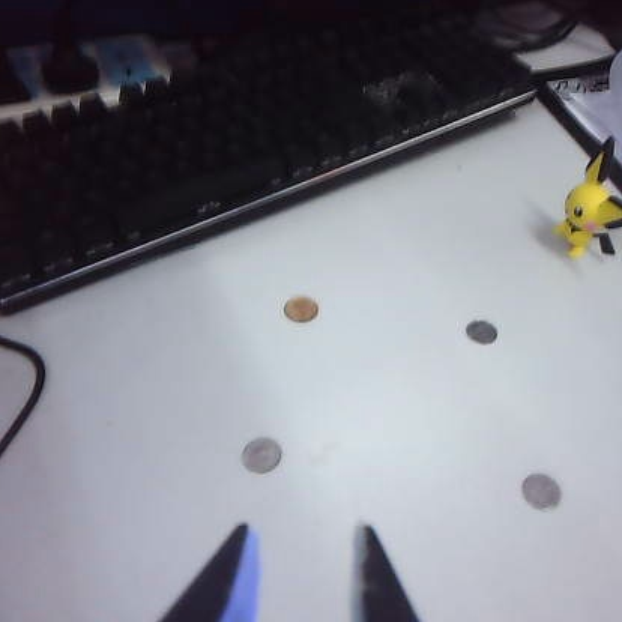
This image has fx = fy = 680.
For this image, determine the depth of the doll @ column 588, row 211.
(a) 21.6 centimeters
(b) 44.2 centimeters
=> (b)
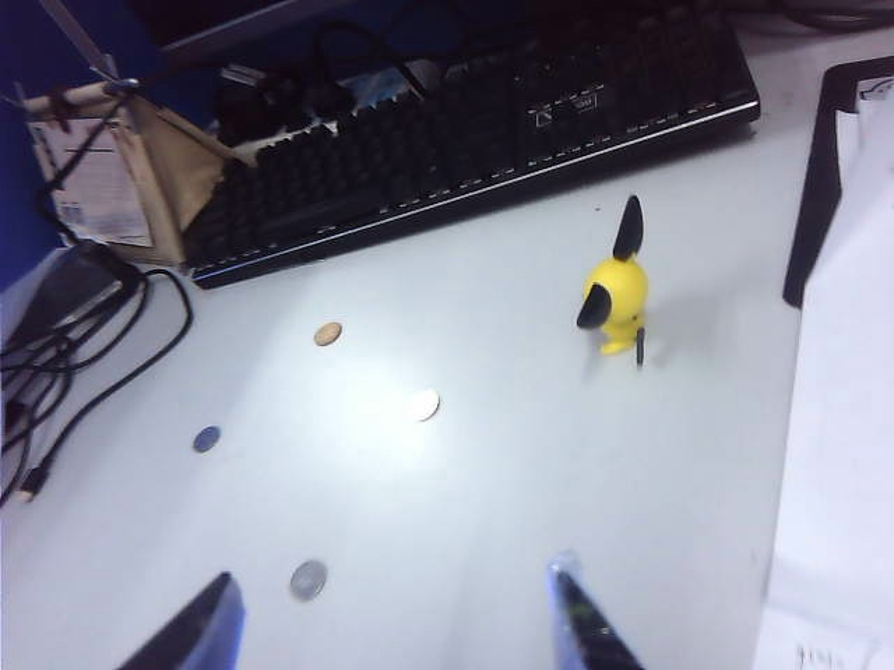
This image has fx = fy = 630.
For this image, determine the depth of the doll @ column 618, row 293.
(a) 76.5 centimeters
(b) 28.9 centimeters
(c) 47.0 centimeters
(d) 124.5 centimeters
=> (b)
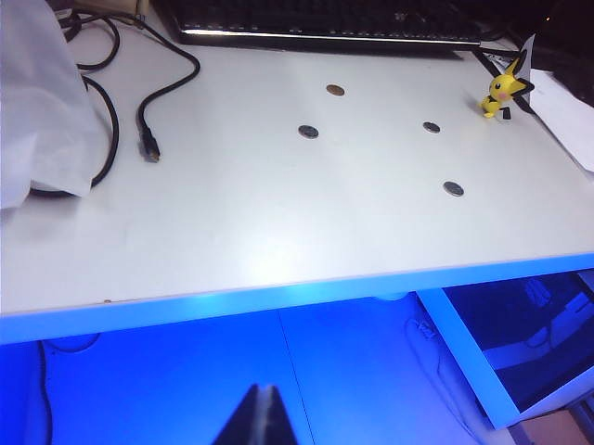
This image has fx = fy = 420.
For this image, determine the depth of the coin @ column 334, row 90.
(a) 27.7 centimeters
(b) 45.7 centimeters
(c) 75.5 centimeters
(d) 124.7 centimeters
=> (b)
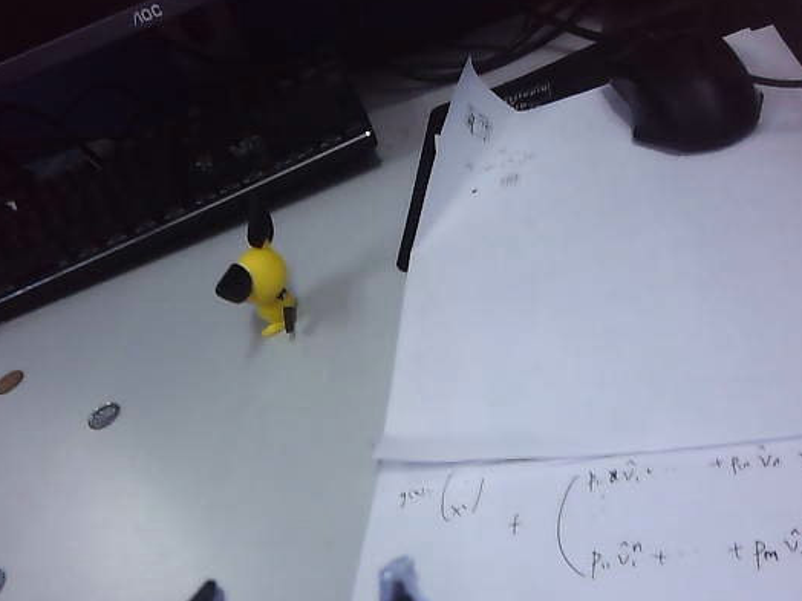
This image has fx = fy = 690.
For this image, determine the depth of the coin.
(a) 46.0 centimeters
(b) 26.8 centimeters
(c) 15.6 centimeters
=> (a)
